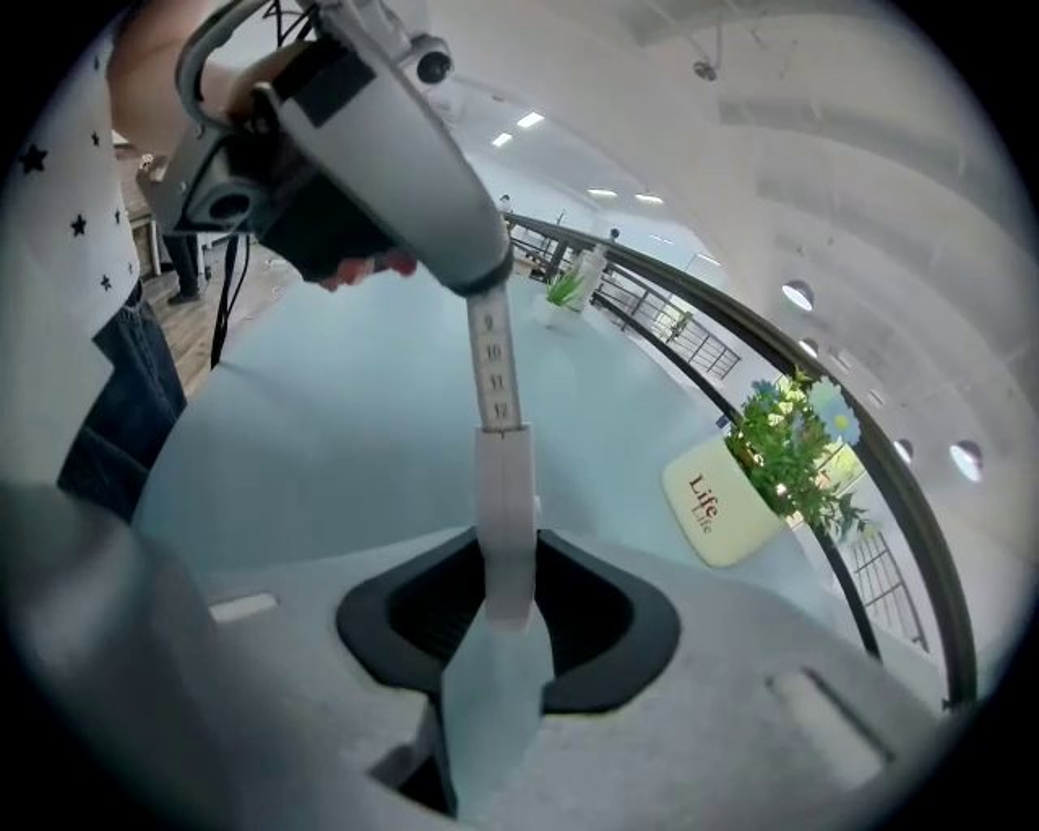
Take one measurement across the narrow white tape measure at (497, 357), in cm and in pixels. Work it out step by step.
True size ≈ 1.5 cm
Edges: (472, 361), (513, 356)
Apparent size = √((513 - 472)² + (361 - 356)²) = 41 px
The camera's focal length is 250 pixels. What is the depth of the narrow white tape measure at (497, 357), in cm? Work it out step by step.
Distance from the camera = focal length · true size / apparent size = 250 · 1.5 / 41 = 9.1 cm
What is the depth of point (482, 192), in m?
0.047
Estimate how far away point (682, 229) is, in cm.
333.3
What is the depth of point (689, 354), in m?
4.353
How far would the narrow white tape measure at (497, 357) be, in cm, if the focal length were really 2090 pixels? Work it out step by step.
Distance from the camera = focal length · true size / apparent size = 2090 · 1.5 / 41 = 76.5 cm
